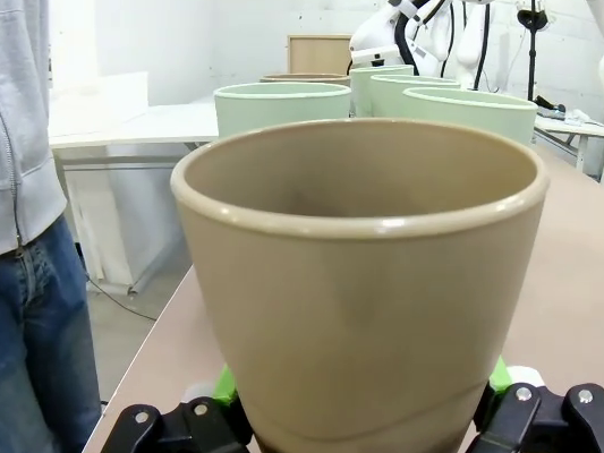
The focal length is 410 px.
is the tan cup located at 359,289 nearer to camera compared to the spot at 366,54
Yes
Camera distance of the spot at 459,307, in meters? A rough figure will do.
Around 0.06 m
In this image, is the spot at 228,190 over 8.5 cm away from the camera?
Yes
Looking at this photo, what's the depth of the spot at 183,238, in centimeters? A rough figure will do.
Around 256 cm
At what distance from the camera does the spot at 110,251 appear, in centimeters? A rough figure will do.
Around 197 cm
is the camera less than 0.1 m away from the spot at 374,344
Yes
